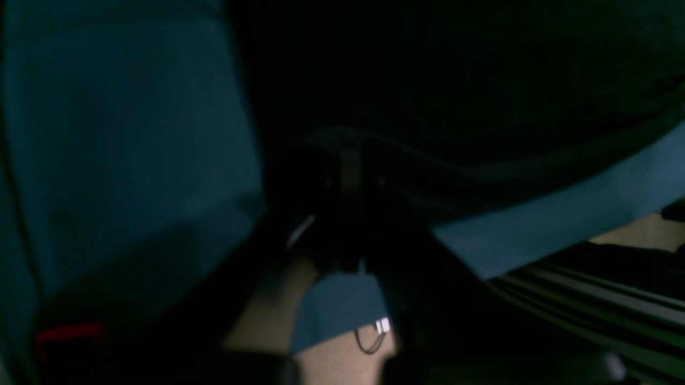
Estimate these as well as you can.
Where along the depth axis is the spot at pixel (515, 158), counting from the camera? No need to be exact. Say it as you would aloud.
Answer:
twenty-one centimetres
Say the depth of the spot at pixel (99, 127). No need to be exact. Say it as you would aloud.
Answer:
fourteen centimetres
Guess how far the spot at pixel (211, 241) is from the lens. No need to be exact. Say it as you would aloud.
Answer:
fifteen centimetres
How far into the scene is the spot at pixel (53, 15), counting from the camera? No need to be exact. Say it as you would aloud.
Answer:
thirteen centimetres
